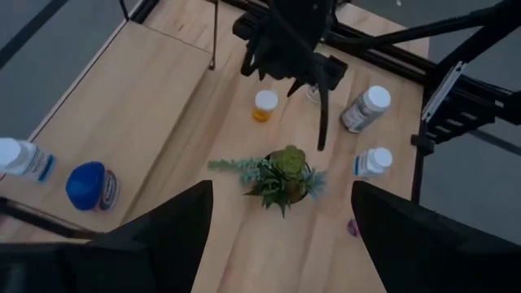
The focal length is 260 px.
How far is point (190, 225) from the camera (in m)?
0.080
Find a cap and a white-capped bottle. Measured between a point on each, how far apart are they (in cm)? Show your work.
Cap: pixel (266, 98), depth ≈ 53.0 cm
White-capped bottle: pixel (369, 105), depth ≈ 52.4 cm
Gap across the image ≈ 20.7 cm
Depth gap = 53.0 − 52.4 = 0.6 cm
Distance = √(gap across the image² + depth gap²) = √(20.7² + 0.6²) = 20.7 cm
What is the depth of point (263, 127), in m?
0.581
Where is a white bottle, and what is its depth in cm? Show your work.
Position in the image: (26, 162)
Edges: (21, 175), (28, 142)
Apparent size = √((28 − 21)² + (175 − 142)²) = 34 px
Real size ≈ 4.7 cm
Distance from the camera = focal length × real size ÷ apparent size = 260 × 4.7 ÷ 34 = 35.9 cm
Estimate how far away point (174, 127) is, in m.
0.505
